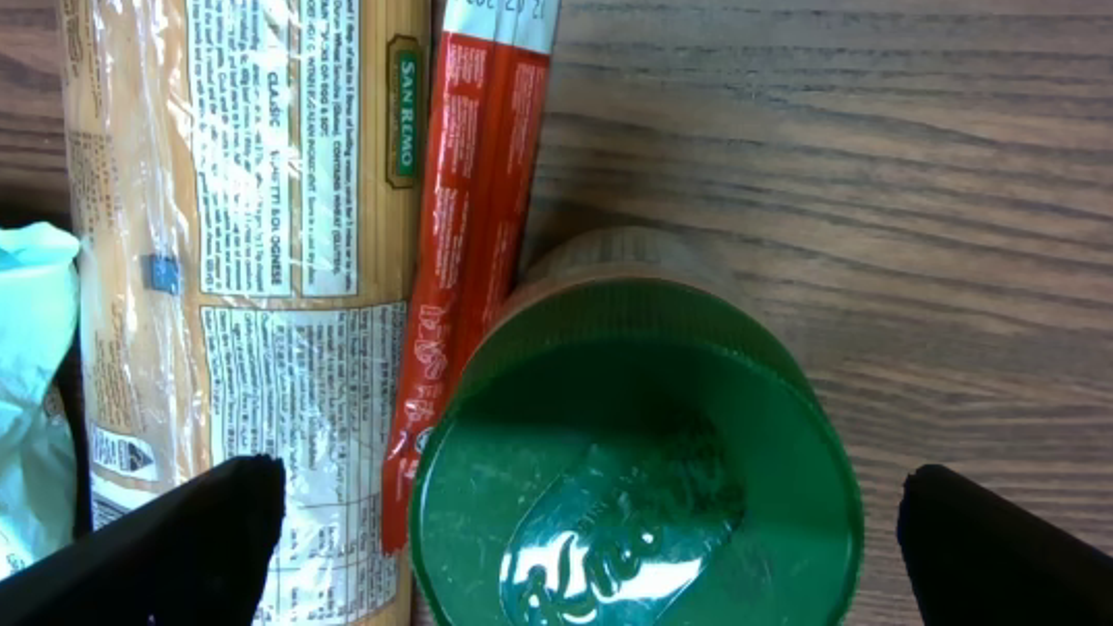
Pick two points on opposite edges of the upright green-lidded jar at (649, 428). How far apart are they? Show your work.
True span ≈ 5.5 cm
Edge pixels: (436, 428), (832, 428)
Apparent span = 832 - 436 = 396 px
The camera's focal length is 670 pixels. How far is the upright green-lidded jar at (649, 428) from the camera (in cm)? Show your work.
Depth = focal length * true span / apparent span = 670 * 5.5 / 396 = 9.3 cm
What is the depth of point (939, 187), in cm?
16.5
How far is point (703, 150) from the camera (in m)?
0.17
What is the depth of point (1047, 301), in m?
0.17
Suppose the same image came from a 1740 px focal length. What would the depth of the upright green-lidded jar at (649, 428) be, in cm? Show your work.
Depth = focal length * true span / apparent span = 1740 * 5.5 / 396 = 24.2 cm
